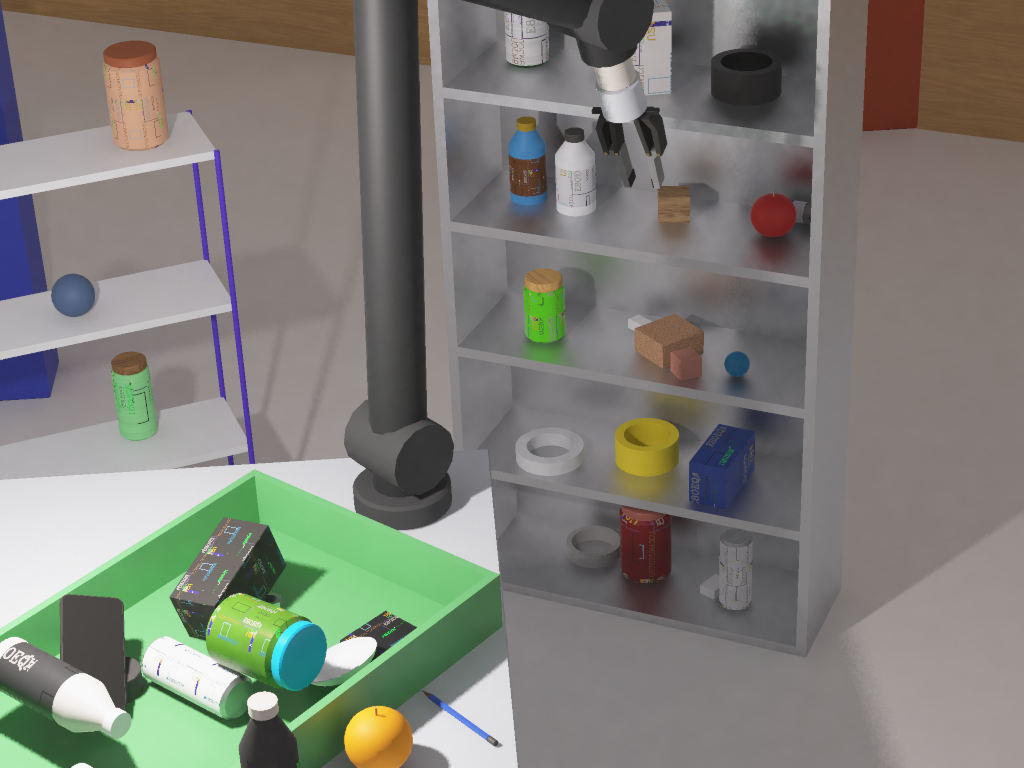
How far does the can at (197, 678) sit from the jar at (266, 642) in metres? 0.12 m
From the camera, how far is the can at (197, 678) in metres? 2.44 m
what depth is the pencil at (462, 719) at
Answer in metres. 2.43 m
Point (254, 549) — depth in metres? 2.57 m
Let me know the depth of the box at (227, 572). Answer in metres. 2.55 m
What depth would a depth sensor at the camera report for the jar at (266, 642) in metres? 2.38 m
Distance of point (154, 672) from the lens in metres? 2.48 m
Roughly how much farther back than point (792, 294) is point (151, 258) in metres? 1.42 m
